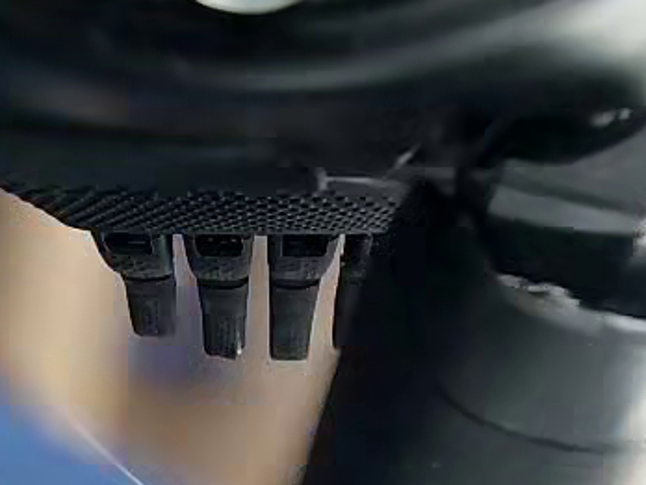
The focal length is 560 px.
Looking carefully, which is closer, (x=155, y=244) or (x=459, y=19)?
(x=459, y=19)

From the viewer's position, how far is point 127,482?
0.101m

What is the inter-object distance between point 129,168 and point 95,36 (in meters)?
0.014

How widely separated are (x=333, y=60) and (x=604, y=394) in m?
0.038

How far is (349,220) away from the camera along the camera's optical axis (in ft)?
0.297

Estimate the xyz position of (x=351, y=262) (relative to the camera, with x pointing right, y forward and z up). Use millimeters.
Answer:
(7, 137, -5)

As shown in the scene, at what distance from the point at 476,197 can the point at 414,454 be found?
1.05 inches

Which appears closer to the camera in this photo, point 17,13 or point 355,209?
point 17,13

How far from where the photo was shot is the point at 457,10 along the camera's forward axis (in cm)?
4.6

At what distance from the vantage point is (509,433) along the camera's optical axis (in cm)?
5.5

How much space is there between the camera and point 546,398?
0.175 feet

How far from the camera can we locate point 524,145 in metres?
0.054

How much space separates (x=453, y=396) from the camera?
0.055 meters

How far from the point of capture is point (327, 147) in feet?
0.180

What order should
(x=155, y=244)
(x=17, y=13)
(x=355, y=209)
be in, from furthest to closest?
(x=155, y=244)
(x=355, y=209)
(x=17, y=13)

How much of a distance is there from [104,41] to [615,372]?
52 millimetres

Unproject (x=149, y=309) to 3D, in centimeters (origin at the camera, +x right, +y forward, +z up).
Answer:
(-4.7, 14.8, -1.8)

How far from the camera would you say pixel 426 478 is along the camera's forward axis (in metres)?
0.058

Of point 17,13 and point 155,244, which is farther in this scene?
point 155,244

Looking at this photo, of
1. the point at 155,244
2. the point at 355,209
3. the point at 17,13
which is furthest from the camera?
the point at 155,244

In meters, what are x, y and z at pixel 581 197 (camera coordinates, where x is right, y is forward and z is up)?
(0.023, 0.055, 0.004)

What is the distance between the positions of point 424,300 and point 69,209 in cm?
5.5

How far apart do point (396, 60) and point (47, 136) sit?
0.032 meters
